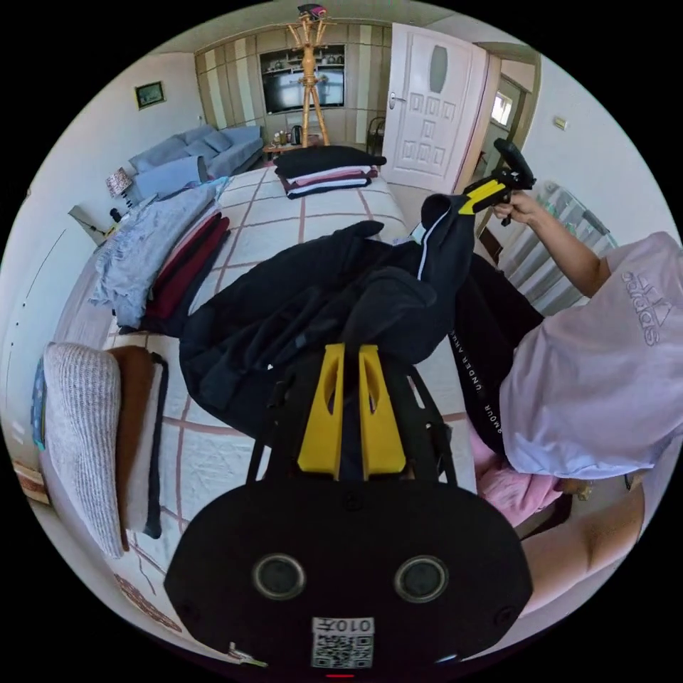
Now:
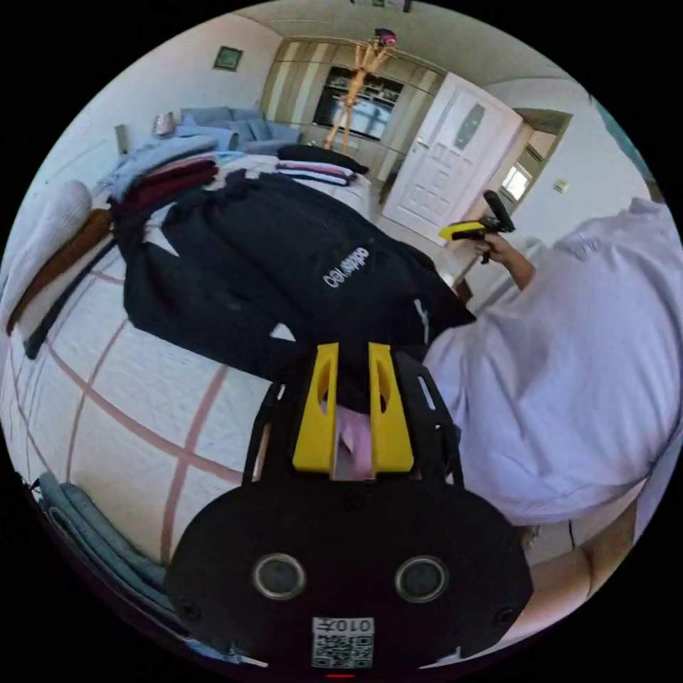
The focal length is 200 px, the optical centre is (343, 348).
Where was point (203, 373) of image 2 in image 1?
hidden
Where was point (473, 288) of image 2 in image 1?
[499, 239]
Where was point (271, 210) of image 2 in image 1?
[334, 270]
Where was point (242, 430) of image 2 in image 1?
hidden
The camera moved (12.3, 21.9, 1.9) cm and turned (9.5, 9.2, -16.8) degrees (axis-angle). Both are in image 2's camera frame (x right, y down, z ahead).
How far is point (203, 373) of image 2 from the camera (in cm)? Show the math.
In image 1: hidden, so can't triangulate
Depth ≈ 19.4 cm
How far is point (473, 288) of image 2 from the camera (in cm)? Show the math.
In image 1: (499, 239)
Lens distortion: too large to triangulate
Depth ≈ 145.3 cm
